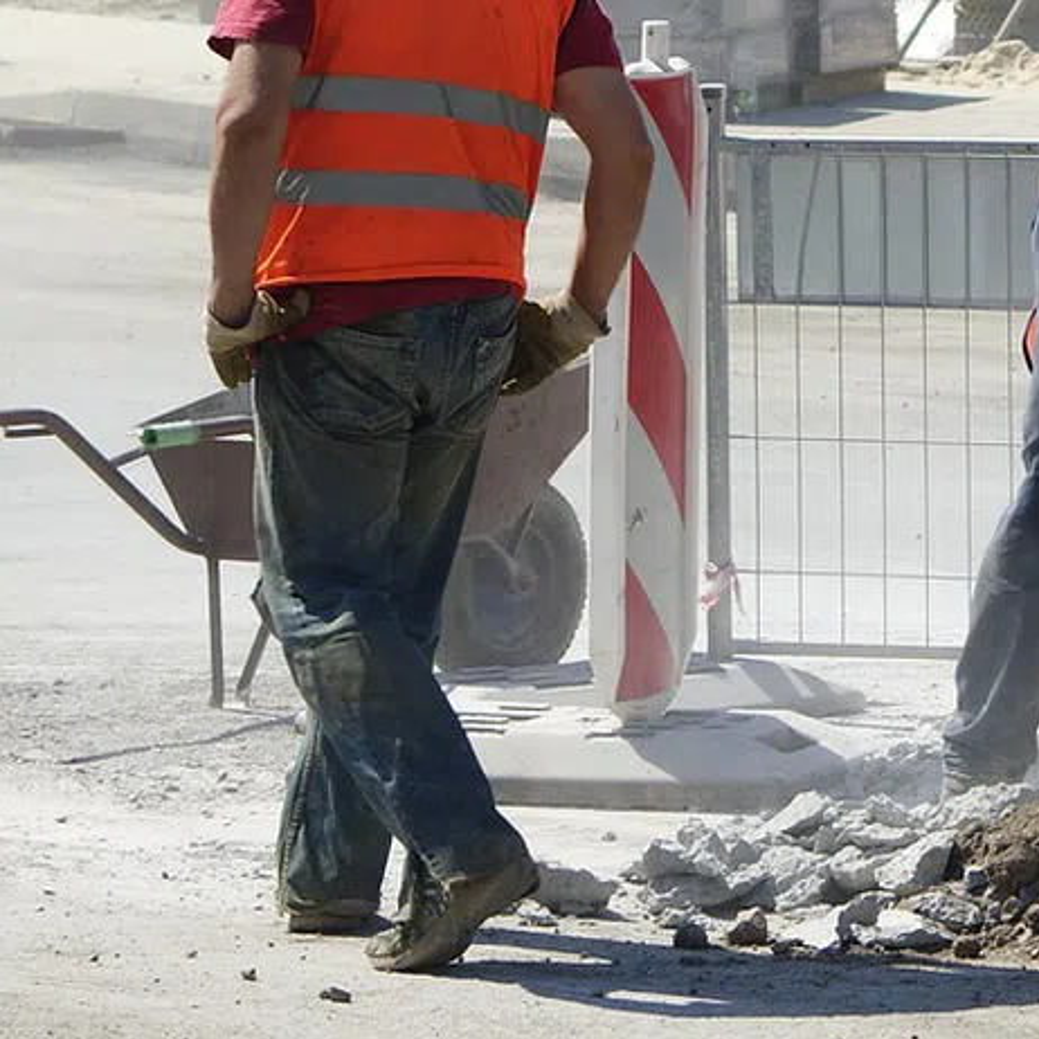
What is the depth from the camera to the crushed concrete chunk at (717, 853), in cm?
1249.2
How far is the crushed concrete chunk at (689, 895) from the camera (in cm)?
1221.9
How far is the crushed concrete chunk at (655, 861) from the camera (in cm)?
1235.2
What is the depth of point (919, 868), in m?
12.20
